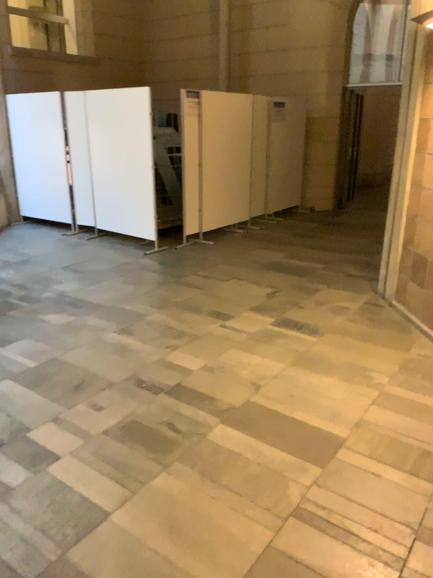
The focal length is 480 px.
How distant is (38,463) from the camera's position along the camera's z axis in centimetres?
226

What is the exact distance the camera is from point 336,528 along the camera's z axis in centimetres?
192

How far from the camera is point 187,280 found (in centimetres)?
488

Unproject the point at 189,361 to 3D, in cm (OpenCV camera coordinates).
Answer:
(-18, 53, 323)

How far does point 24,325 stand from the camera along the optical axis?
3.80 metres

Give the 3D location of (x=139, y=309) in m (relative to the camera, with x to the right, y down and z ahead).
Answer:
(-0.65, 0.23, 4.11)

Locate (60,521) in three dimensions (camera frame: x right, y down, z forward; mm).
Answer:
(-628, 969, 1933)

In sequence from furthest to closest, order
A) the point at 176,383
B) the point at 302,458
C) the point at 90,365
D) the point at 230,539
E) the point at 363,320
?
the point at 363,320 > the point at 90,365 > the point at 176,383 > the point at 302,458 > the point at 230,539

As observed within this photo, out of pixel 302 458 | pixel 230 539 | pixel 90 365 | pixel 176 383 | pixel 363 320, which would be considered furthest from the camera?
pixel 363 320

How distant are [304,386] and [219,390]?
1.76ft

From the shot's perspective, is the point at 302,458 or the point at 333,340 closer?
the point at 302,458

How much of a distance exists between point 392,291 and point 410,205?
2.55 ft

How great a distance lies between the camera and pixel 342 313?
4.06 m

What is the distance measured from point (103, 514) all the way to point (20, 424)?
831 mm

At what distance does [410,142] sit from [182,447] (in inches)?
119

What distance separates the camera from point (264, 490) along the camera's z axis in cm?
211

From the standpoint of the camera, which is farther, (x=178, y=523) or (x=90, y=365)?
(x=90, y=365)

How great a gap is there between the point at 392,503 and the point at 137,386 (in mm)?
1551

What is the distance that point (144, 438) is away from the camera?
244 cm

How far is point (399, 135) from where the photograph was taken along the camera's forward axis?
4047 millimetres

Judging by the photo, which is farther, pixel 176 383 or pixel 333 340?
pixel 333 340

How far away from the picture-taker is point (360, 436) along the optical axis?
2.48 meters

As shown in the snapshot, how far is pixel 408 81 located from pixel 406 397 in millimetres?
2545
